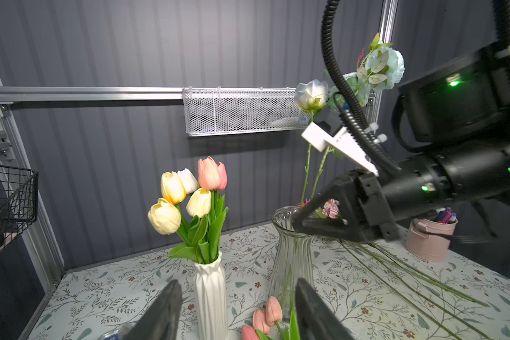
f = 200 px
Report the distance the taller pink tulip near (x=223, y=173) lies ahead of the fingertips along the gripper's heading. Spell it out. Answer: twenty-two centimetres
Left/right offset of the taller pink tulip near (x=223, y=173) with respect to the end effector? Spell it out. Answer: left two centimetres
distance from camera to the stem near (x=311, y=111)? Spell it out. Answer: forty-six centimetres
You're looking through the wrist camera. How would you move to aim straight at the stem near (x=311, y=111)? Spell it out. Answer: right seventeen centimetres, up one centimetre
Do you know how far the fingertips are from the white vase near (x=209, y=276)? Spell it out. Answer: twenty-seven centimetres
